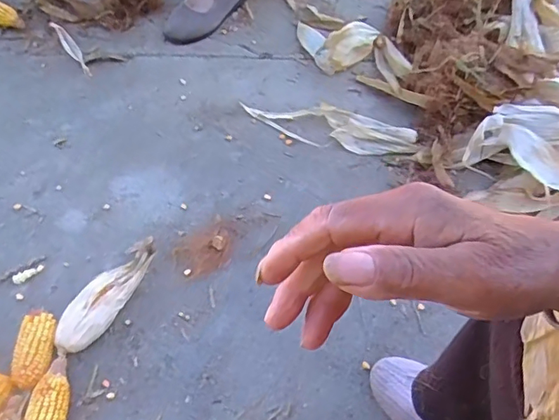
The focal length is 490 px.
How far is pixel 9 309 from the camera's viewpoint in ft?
2.424

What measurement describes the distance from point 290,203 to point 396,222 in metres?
0.640

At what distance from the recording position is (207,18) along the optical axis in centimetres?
111.4

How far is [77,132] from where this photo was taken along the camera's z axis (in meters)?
0.946

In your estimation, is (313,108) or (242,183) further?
(313,108)

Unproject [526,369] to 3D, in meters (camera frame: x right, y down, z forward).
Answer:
(0.172, 0.111, 0.342)

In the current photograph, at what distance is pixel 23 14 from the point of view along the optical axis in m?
1.128

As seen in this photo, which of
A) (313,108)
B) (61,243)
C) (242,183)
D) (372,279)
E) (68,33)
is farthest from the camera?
(68,33)

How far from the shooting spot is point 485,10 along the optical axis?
1.029 metres

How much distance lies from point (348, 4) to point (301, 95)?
36.8cm

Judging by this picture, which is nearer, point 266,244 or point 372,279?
point 372,279

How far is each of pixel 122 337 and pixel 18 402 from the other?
0.152 m

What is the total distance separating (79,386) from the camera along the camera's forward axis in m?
0.683

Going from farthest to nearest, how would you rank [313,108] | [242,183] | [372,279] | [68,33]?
[68,33] > [313,108] > [242,183] > [372,279]

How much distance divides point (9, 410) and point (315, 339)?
561mm

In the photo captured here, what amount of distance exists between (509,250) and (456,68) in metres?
0.775

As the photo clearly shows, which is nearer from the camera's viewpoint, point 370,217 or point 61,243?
point 370,217

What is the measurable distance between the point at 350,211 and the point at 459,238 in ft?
0.160

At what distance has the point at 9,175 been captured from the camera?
2.924ft

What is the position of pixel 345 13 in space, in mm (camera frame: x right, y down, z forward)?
(160, -478, 1197)

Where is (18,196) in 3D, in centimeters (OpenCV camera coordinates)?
(-45.7, -2.4, 86.1)

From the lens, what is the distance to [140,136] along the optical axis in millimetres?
943

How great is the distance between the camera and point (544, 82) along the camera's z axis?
899 mm
